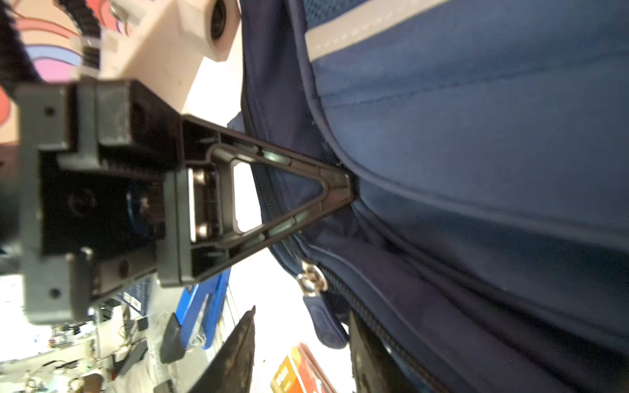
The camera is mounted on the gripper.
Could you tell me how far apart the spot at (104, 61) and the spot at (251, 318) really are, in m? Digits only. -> 0.139
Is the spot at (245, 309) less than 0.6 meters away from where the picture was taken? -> Yes
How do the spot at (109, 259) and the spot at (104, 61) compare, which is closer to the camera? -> spot at (109, 259)
